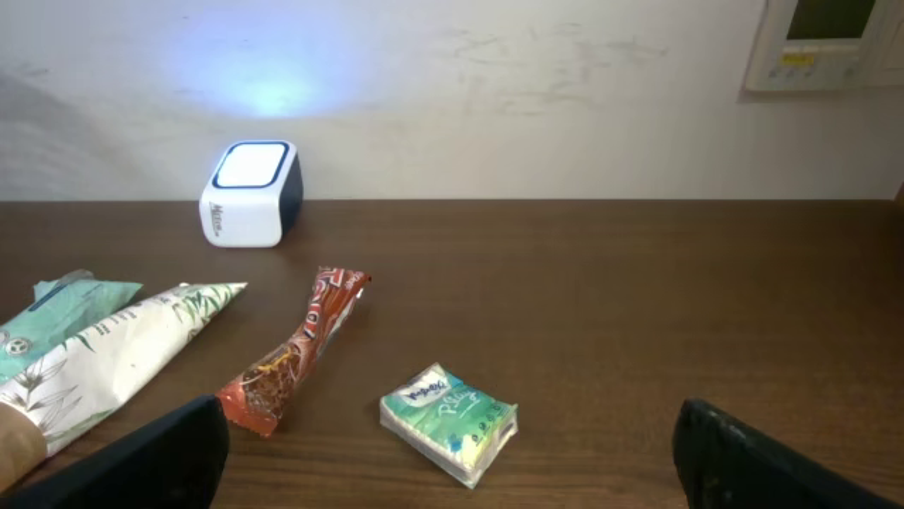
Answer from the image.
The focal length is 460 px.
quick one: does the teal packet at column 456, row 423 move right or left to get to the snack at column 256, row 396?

Left

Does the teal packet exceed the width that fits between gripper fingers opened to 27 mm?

Yep

